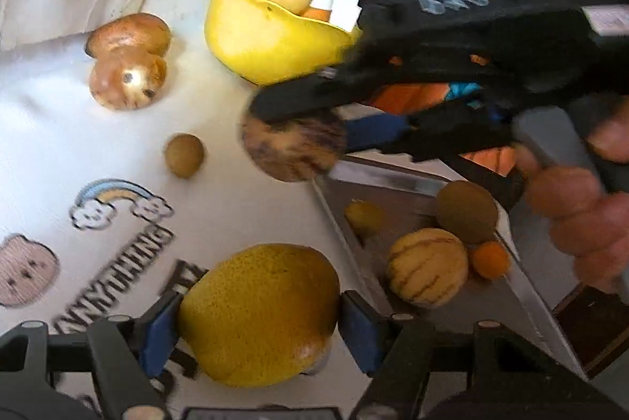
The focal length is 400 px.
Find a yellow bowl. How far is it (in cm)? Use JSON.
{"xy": [261, 41], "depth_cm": 35.5}
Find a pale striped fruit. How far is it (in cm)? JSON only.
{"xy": [428, 263], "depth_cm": 22.0}
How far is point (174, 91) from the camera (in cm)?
32.8
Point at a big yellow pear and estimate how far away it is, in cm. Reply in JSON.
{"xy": [258, 319], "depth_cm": 12.4}
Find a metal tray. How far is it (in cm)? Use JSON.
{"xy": [508, 300], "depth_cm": 28.6}
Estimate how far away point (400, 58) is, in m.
0.130
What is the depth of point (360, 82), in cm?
14.2
